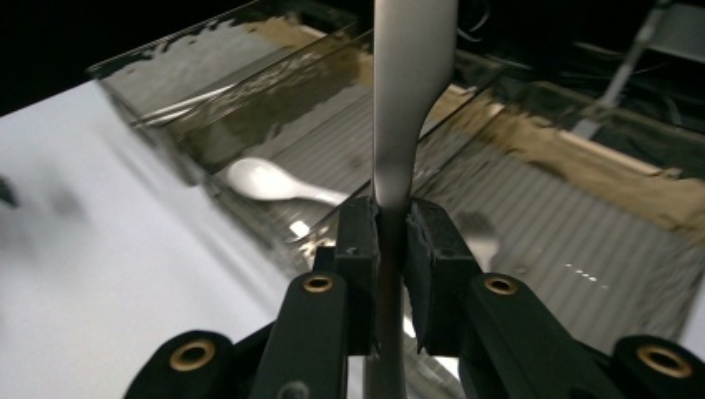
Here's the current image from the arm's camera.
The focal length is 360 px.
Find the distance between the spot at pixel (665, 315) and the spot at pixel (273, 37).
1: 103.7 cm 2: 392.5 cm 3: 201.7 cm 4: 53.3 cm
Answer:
4
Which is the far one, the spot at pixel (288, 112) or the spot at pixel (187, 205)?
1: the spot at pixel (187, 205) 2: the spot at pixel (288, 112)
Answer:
2
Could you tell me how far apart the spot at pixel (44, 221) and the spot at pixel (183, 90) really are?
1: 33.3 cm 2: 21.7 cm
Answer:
2
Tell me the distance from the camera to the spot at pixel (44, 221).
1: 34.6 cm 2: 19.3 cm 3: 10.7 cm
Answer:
1
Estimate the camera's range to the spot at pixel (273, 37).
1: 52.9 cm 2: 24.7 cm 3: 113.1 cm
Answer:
1
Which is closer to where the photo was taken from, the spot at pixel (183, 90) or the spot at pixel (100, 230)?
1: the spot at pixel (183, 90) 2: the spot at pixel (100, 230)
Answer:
2
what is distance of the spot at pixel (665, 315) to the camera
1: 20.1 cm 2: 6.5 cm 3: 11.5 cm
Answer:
1
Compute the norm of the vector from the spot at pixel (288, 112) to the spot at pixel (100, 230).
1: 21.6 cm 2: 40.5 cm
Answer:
1
